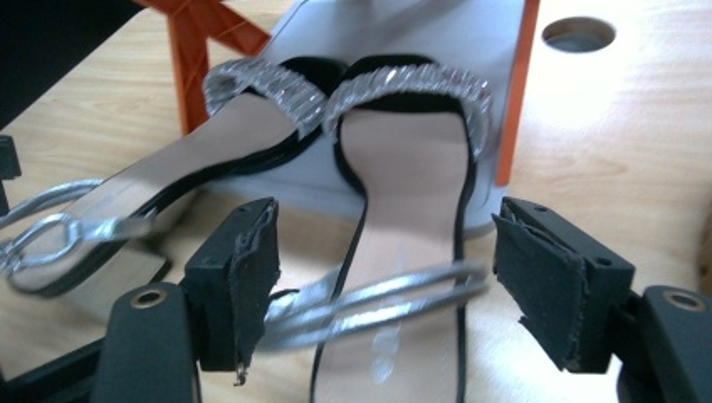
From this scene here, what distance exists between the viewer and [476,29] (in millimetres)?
294

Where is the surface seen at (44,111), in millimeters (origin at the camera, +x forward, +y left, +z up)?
(398, 341, 98)

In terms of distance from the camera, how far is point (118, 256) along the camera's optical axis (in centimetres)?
24.9

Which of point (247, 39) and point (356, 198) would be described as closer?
point (356, 198)

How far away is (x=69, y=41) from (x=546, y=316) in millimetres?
673

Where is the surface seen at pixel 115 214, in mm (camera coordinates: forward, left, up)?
(203, 134, -7)

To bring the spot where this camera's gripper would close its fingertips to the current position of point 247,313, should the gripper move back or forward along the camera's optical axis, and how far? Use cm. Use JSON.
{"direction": "back", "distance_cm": 3.6}

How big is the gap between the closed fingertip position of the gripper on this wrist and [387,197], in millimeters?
76

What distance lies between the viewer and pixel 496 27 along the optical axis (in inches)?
11.39

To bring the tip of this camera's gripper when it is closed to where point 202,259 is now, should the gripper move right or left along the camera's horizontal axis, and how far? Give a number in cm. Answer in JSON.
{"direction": "left", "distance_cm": 3.8}

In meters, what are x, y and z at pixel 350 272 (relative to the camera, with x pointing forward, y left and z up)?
(0.151, 0.002, -0.030)

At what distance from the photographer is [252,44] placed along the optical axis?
336mm

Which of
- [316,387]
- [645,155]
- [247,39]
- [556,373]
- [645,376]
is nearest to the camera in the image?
[645,376]

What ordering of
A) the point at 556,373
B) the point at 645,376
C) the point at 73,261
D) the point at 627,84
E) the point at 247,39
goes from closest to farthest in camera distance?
1. the point at 645,376
2. the point at 556,373
3. the point at 73,261
4. the point at 627,84
5. the point at 247,39

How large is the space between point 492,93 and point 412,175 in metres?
0.099

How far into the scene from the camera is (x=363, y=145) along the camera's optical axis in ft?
0.738

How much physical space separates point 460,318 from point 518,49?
13.3 cm

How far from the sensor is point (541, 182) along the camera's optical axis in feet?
0.693

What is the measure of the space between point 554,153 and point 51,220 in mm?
275

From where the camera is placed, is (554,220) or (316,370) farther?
(316,370)

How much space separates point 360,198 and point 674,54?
0.772 feet

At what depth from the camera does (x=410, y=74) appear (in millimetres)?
201

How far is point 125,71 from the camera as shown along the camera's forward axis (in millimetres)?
412

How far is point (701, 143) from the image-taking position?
20.3 cm

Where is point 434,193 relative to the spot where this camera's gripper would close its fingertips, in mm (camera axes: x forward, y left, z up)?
(72, -31, 10)

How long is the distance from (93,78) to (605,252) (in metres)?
0.517

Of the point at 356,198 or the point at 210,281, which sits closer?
the point at 210,281
